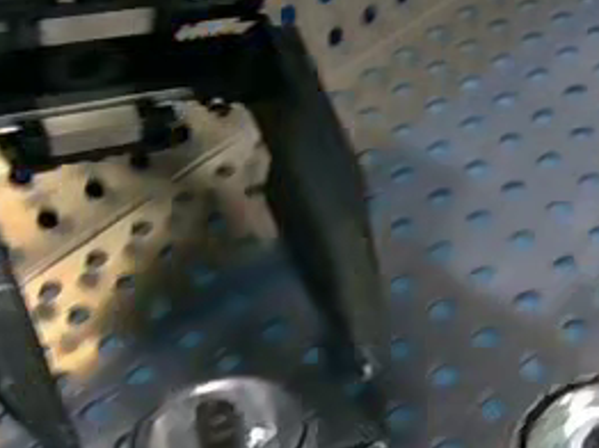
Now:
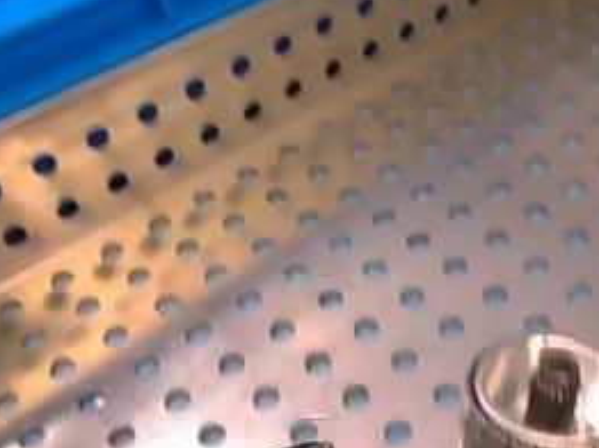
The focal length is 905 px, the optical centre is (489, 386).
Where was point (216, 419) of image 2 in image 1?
[514, 176]
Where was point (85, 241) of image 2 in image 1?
[347, 67]
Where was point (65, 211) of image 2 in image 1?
[332, 40]
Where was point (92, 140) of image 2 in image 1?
out of view
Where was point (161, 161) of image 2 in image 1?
out of view
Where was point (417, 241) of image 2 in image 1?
out of view
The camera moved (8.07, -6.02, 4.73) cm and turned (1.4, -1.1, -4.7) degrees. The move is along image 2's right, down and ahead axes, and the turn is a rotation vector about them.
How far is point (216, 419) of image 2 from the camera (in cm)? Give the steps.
In image 1: (514, 176)
Lens distortion: small
Corrected for the turn = (514, 176) rotated by (-1.4, 1.1, 4.7) degrees = (547, 202)
Shift in x = 547 - 216 = 331 px
Pixels from centre = 547 - 489 = 58 px
Depth = (focal length * move right - pixels from centre * move ahead) / shift = (905 * 8.07 - 58 * 4.73) / 331 = (7303.35 - 274.34) / 331 = 7029.01 / 331 = 21.2 cm
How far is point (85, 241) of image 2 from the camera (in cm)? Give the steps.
In image 1: (347, 67)
Lens distortion: small
Corrected for the turn = (347, 67) rotated by (-1.4, 1.1, 4.7) degrees = (391, 83)
Shift in x = 391 - 85 = 306 px
Pixels from centre = 391 - 489 = -98 px
Depth = (focal length * move right - pixels from centre * move ahead) / shift = (905 * 8.07 - (-98) * 4.73) / 306 = (7303.35 - (-463.54)) / 306 = 7766.89 / 306 = 25.4 cm
